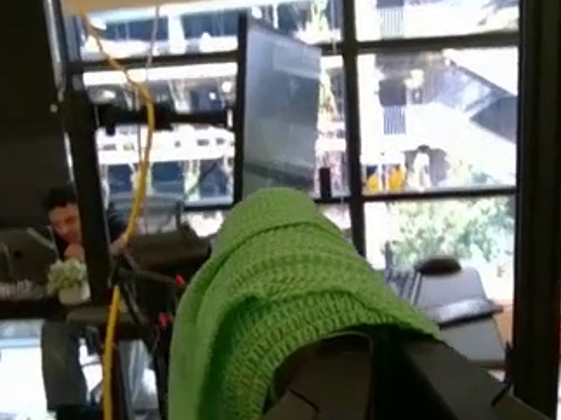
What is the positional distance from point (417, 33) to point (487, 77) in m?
0.476

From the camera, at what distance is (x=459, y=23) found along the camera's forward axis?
3.206 meters

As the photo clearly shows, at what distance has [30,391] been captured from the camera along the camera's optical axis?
309.6cm

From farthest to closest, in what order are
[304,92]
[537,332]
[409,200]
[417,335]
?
1. [409,200]
2. [304,92]
3. [537,332]
4. [417,335]

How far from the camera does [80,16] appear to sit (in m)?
3.257

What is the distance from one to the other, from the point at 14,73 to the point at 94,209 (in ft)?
8.520

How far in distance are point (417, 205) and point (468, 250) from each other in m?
0.411

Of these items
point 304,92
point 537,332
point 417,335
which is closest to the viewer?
point 417,335

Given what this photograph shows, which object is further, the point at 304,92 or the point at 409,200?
the point at 409,200

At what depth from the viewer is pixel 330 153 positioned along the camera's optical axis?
11.158 ft

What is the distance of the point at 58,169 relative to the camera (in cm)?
327.5

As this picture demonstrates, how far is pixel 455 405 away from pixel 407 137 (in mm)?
3394

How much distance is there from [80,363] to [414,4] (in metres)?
2.609

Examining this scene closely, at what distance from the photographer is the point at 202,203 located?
3.255 metres

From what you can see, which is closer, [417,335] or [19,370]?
[417,335]

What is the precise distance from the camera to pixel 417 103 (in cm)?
331.8

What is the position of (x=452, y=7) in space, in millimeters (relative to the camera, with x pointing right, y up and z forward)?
(977, 1139, 3201)

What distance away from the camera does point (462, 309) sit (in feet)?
3.551

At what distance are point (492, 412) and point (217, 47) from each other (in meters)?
3.390

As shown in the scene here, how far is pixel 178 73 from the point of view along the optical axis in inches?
131.98

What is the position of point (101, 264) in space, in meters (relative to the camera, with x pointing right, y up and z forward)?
(-0.331, -0.104, 1.065)

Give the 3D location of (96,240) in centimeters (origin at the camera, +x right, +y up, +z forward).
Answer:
(-33.9, -5.8, 106.2)

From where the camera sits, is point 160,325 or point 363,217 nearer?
point 160,325
